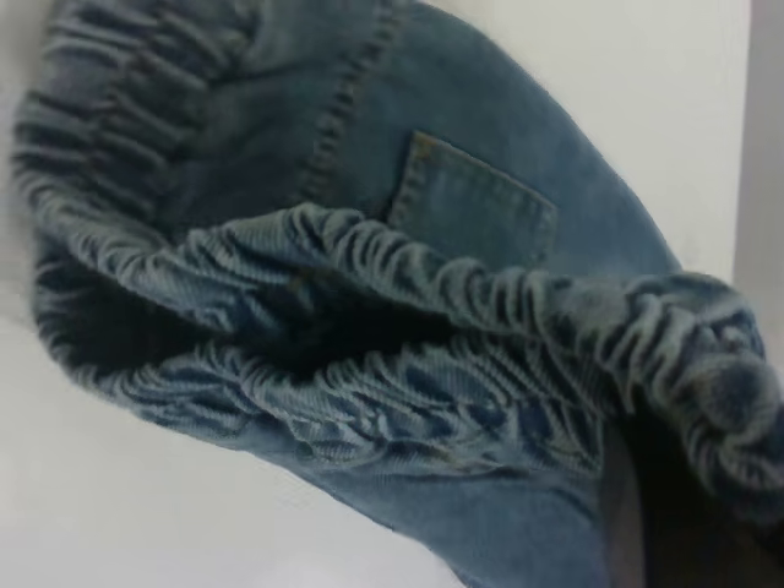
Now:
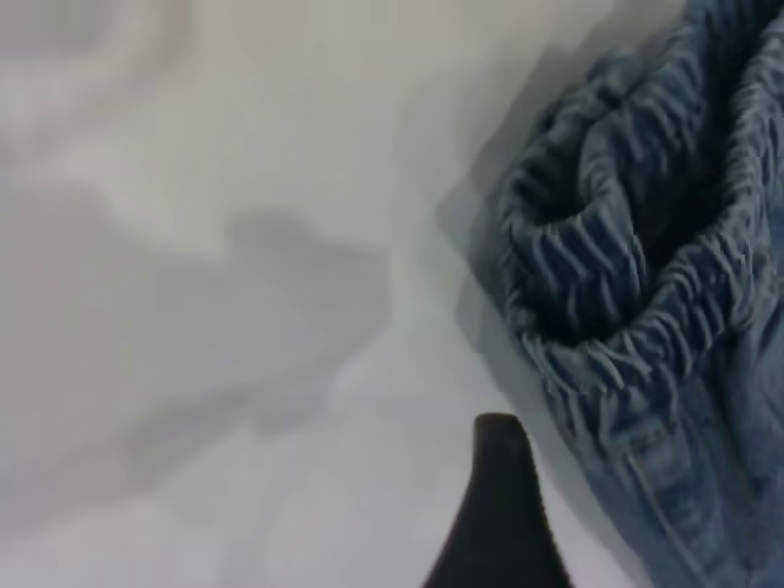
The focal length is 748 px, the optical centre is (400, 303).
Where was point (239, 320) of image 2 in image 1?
out of view
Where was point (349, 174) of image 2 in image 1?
out of view
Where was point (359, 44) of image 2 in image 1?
out of view
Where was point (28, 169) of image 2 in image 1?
out of view
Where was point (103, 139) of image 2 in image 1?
out of view
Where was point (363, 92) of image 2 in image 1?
out of view
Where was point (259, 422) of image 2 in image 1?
out of view
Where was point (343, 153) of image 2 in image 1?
out of view
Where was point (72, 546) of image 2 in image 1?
out of view
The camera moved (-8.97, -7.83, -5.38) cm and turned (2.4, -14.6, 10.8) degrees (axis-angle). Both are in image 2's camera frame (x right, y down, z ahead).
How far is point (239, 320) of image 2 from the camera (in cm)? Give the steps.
Match in image 1: out of view, so can't triangulate
Depth by eye: about 19.4 cm
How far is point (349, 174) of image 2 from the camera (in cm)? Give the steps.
Match in image 1: out of view, so can't triangulate
Depth by eye: about 20.4 cm
